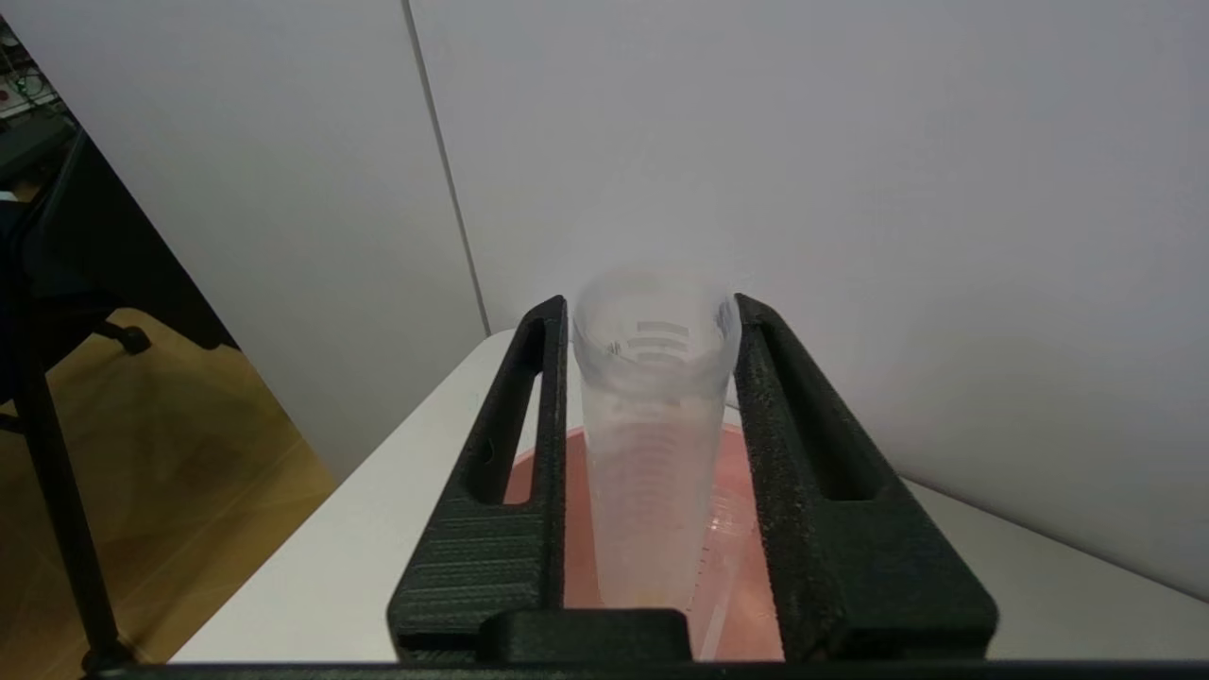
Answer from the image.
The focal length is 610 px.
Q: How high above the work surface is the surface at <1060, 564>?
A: Approx. 0 mm
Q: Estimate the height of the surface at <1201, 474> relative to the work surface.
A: Approx. 64 mm
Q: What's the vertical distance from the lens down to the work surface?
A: Approx. 262 mm
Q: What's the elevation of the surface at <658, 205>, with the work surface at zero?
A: Approx. 116 mm
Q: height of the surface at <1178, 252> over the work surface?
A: Approx. 146 mm
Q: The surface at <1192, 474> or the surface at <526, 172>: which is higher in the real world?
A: The surface at <526, 172>
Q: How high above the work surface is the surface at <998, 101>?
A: Approx. 179 mm
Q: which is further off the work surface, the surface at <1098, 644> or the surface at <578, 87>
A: The surface at <578, 87>
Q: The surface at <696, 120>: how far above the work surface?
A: Approx. 156 mm
